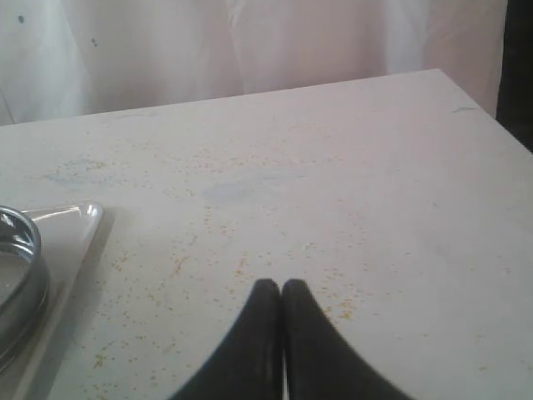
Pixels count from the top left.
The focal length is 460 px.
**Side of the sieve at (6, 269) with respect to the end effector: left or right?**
Left

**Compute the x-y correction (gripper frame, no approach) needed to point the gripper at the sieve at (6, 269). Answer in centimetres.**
22.6 centimetres left, 12.7 centimetres down

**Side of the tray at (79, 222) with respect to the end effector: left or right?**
Left

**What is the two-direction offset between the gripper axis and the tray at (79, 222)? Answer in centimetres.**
18.7 centimetres left, 11.3 centimetres down

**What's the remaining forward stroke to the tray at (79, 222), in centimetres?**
Approx. 31.9 centimetres

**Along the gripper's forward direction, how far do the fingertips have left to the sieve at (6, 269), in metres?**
Approx. 0.253 metres

